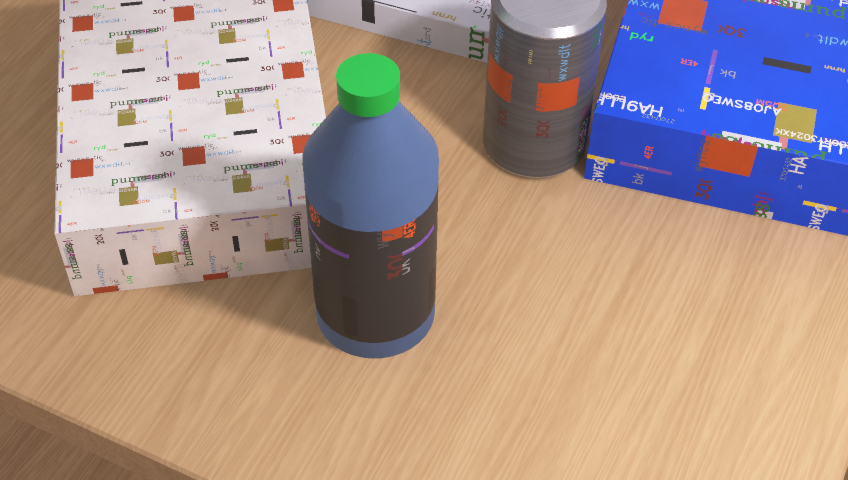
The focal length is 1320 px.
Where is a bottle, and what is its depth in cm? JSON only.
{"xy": [372, 214], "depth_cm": 64.5}
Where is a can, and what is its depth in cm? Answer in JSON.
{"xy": [541, 83], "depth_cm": 76.1}
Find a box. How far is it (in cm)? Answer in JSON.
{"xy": [182, 140], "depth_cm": 76.6}
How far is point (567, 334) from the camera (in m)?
0.75
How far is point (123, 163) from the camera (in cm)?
75.3
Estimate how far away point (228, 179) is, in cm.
74.6
